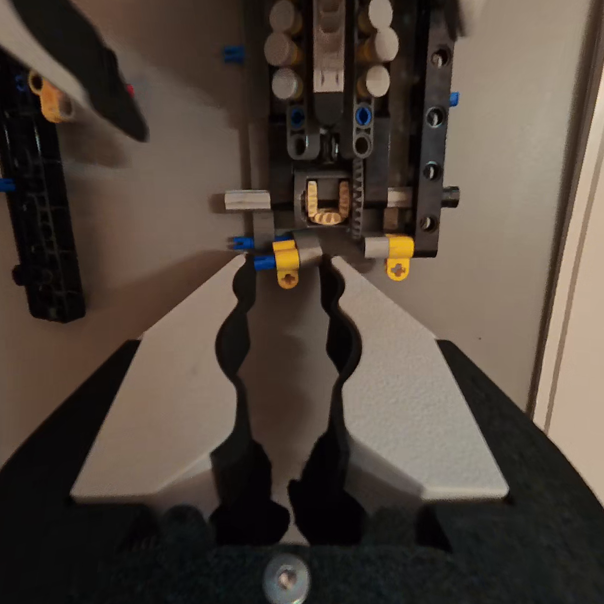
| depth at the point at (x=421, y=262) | 16.2 cm. |
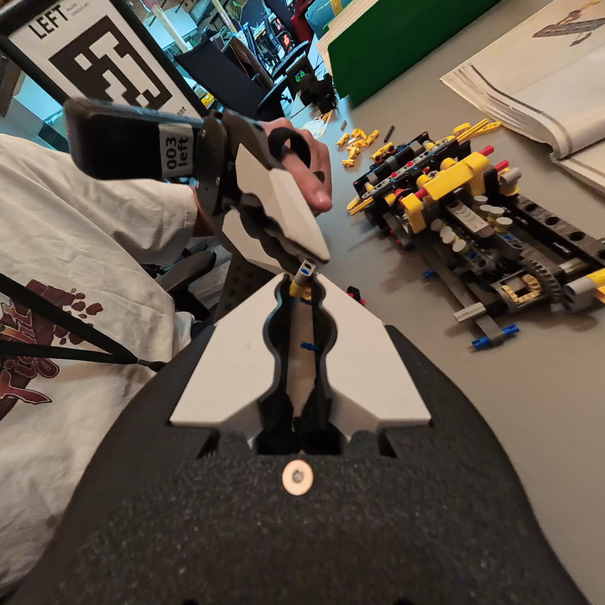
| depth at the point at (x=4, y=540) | 21.6 cm. |
